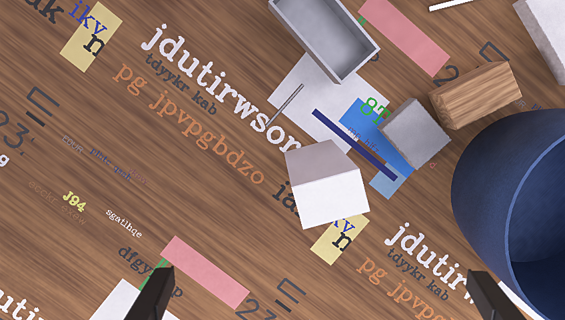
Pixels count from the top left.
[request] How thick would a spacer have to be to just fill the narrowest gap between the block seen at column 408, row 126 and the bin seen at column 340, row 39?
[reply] approx. 57 millimetres
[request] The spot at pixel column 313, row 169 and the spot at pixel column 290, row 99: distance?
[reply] approx. 120 millimetres
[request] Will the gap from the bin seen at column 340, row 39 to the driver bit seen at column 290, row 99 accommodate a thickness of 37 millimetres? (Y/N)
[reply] N
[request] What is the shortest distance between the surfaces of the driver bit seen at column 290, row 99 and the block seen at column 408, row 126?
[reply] approx. 79 millimetres
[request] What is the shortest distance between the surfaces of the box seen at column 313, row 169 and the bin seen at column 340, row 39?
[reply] approx. 52 millimetres
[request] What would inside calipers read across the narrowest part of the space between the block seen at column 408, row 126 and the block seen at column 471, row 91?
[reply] approx. 5 millimetres
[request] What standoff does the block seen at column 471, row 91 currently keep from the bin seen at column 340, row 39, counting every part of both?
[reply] approx. 67 millimetres
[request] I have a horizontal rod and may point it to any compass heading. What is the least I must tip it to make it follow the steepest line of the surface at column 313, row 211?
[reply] approx. 0°
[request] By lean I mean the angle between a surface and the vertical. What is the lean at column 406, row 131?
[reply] approx. 90°
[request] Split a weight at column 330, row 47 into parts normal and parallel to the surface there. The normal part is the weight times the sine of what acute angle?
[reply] approx. 90°
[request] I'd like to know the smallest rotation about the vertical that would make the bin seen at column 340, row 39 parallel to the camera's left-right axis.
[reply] approx. 48°
